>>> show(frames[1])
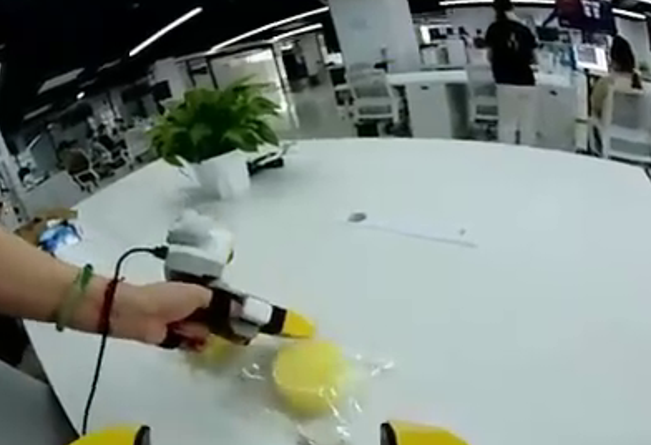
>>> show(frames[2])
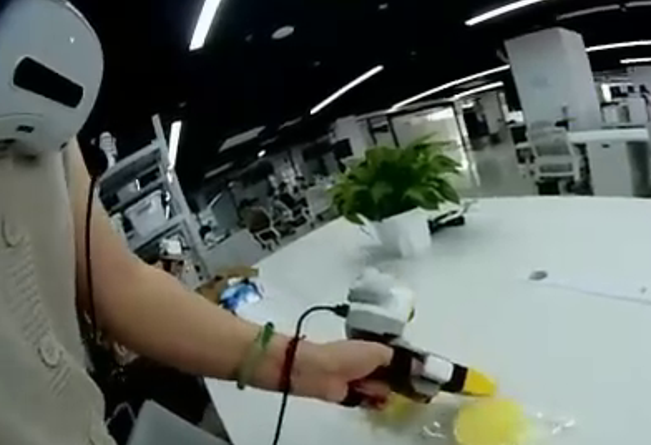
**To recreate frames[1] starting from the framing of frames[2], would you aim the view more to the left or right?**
right

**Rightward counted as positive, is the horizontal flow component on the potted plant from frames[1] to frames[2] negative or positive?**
positive

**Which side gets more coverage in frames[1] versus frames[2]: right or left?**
right

